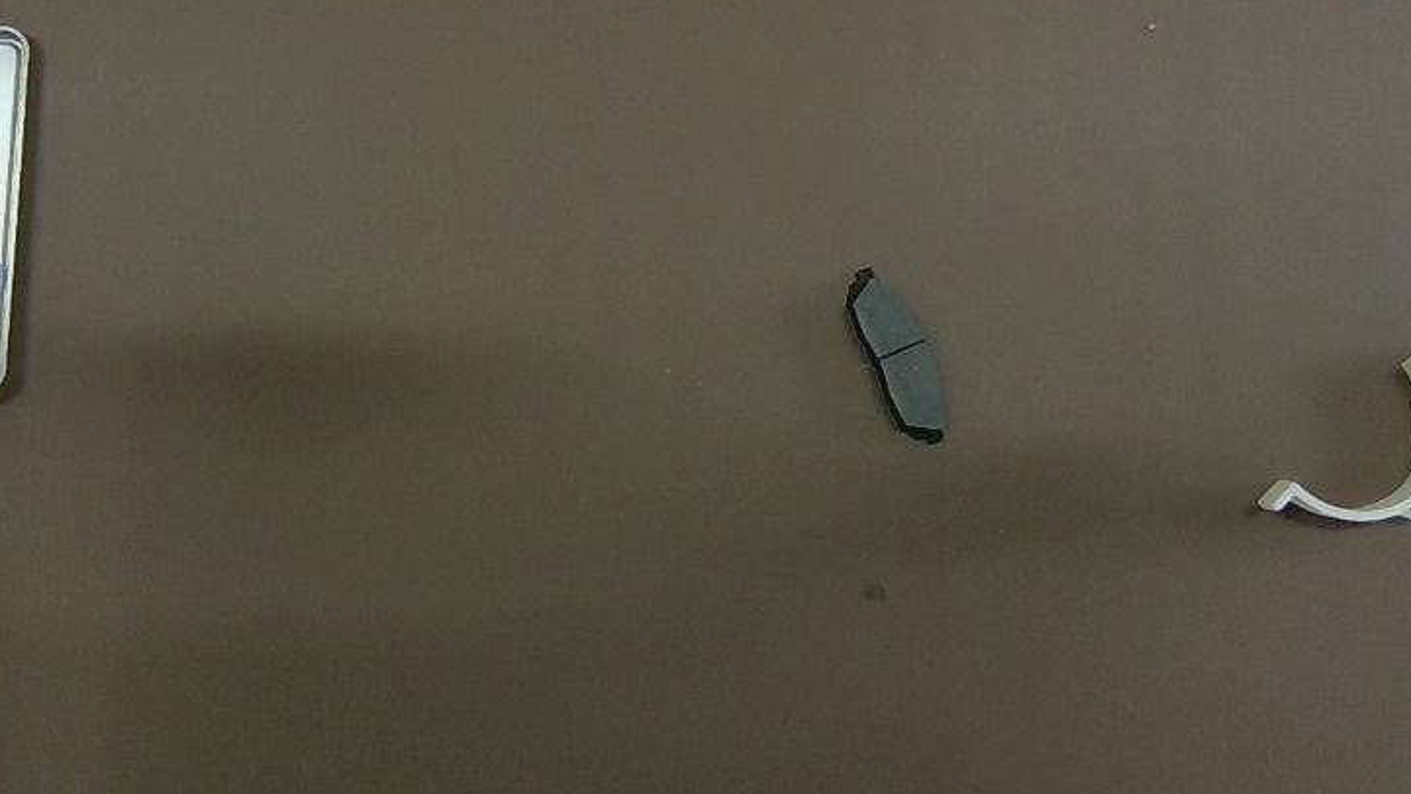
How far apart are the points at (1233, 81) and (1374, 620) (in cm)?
35.6
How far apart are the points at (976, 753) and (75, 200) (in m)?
0.68
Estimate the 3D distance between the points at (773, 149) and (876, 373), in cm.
16.0
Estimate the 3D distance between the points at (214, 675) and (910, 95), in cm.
58.0
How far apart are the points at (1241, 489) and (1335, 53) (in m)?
0.30
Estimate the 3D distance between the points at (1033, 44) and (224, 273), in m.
0.56
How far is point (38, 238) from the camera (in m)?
0.86
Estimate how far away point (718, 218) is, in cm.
88.2
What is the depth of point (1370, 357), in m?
0.87
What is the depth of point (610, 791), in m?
0.83
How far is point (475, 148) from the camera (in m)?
0.89
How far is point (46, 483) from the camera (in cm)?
84.9
